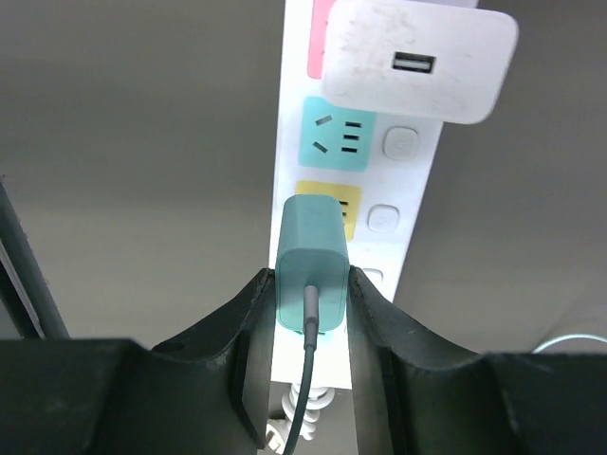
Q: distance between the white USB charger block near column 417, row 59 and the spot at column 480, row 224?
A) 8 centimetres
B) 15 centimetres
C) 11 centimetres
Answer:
B)
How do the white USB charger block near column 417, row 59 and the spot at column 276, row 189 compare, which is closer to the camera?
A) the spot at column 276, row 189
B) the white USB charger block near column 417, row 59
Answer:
B)
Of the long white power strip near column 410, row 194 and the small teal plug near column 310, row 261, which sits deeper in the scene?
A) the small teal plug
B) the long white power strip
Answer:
B)
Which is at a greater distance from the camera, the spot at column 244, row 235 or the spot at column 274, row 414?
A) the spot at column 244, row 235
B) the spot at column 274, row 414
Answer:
B)
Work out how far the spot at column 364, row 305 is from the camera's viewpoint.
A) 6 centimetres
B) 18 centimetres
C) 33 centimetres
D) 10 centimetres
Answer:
D)
